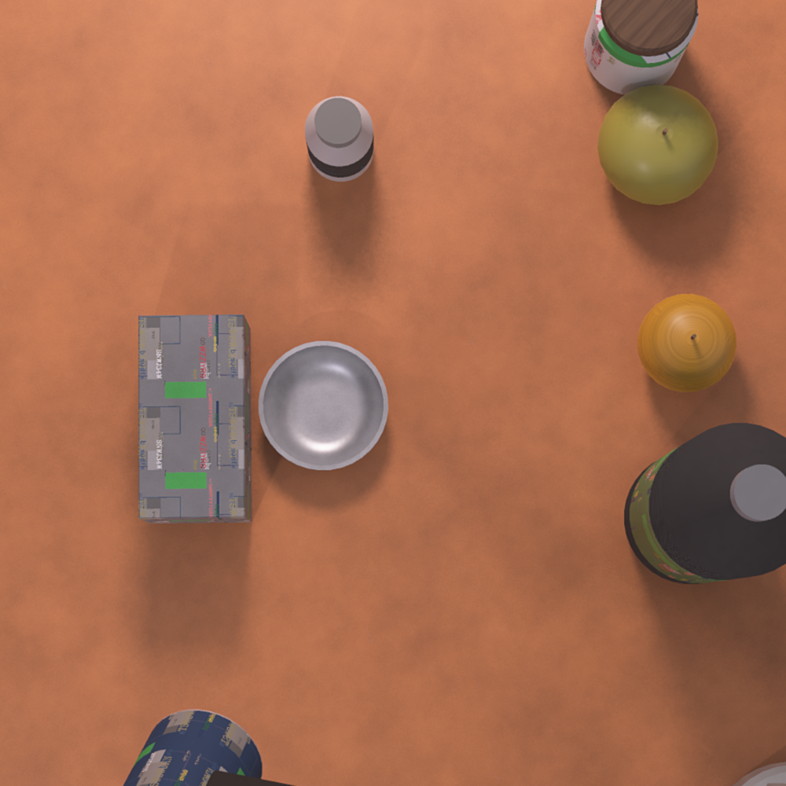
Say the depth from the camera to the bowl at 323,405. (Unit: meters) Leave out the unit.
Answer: 1.58
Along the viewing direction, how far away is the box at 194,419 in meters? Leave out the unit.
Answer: 1.51
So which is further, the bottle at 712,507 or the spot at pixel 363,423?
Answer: spot at pixel 363,423
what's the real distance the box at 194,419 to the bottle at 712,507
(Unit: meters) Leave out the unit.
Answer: 0.37
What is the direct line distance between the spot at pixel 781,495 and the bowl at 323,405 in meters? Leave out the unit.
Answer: 0.41
